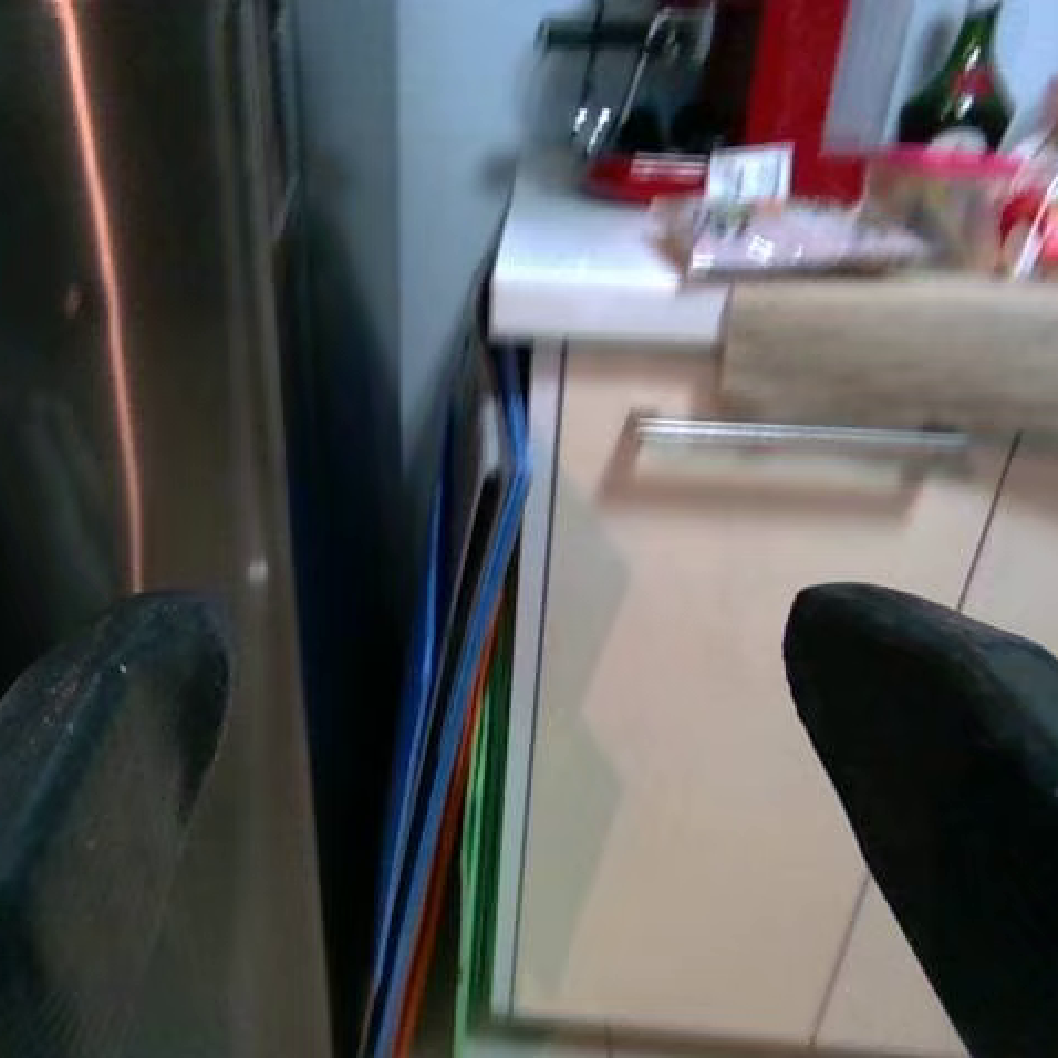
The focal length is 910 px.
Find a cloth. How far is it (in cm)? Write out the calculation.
Location: (974, 355)
Edge pixels: (927, 424), (932, 280)
Apparent size = √((932 - 927)² + (424 - 280)²) = 144 px
Real size ≈ 8.3 cm
Depth = focal length · real size / apparent size = 910 · 8.3 / 144 = 52.5 cm
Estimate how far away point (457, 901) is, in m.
0.766
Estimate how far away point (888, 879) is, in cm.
8.3
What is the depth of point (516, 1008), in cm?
88.2
